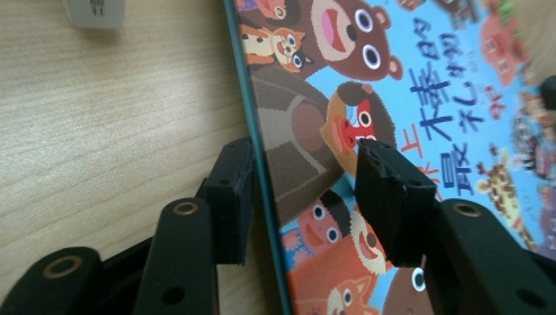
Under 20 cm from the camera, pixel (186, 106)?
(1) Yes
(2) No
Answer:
1
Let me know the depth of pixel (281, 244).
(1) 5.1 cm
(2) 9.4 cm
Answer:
2
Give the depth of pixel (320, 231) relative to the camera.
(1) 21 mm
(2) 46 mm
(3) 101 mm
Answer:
3
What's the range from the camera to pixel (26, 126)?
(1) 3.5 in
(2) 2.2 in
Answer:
1
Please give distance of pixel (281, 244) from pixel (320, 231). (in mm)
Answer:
16 mm
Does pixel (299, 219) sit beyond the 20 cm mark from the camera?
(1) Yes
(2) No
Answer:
2
